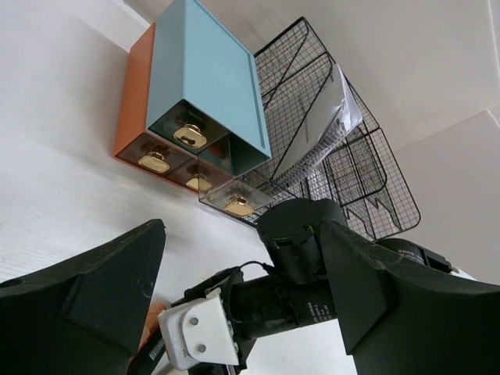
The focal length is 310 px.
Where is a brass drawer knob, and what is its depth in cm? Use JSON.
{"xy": [153, 162], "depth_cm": 39.8}
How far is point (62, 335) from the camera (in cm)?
7.0
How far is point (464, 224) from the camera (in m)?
0.816
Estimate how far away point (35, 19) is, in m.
0.395
